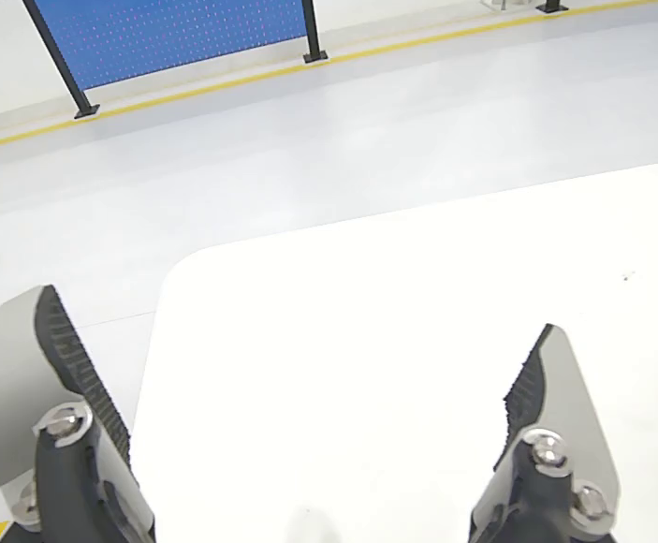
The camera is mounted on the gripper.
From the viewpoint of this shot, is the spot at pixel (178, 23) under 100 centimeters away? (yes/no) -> No
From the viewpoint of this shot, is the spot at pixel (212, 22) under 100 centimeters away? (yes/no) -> No
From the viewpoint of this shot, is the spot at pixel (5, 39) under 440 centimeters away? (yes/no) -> Yes
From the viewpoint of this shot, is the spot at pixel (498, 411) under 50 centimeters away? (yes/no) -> Yes
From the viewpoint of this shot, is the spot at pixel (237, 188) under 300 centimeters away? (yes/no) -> Yes
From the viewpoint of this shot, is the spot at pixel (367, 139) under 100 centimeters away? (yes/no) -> No
